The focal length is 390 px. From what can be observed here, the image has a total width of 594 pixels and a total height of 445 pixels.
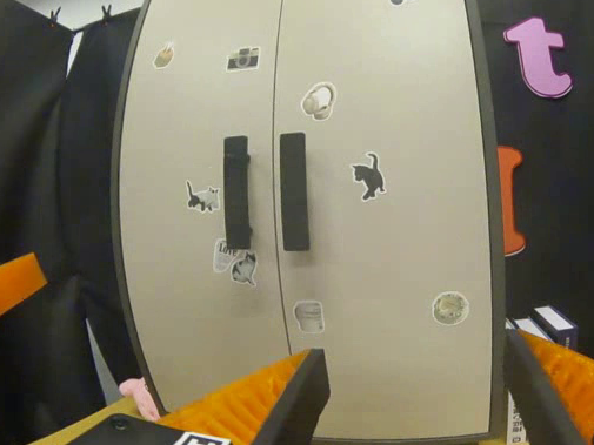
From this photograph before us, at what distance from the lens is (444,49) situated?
1.322ft

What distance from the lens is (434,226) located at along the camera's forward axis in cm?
42.3

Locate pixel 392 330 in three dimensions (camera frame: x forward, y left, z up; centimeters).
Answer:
(44.8, -11.3, -15.8)

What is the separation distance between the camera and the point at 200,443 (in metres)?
0.082

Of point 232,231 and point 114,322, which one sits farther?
point 114,322

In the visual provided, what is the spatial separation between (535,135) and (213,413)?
101.7cm

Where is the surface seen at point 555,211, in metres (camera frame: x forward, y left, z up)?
(0.813, -0.671, 0.018)

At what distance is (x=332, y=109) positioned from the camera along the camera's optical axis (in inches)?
17.44

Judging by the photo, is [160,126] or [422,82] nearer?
[422,82]

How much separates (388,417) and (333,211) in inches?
13.59

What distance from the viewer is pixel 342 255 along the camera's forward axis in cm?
45.3

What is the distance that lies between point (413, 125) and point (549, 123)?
0.668m

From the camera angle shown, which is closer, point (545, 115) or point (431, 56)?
point (431, 56)

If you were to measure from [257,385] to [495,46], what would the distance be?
1.085 metres

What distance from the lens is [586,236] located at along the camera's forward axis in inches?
30.89

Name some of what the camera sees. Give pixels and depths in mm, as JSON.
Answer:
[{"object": "cabinet", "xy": [318, 166], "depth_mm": 451}, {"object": "small box", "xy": [555, 325], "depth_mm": 510}]

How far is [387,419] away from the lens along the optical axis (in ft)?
1.532

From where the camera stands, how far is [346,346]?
0.465 m
